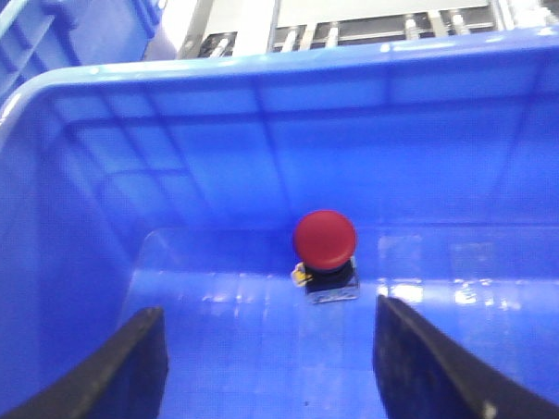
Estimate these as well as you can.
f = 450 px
When the red button and the blue bin at pixel (131, 187) are compared by distance to the fingertips, the closer is the red button.
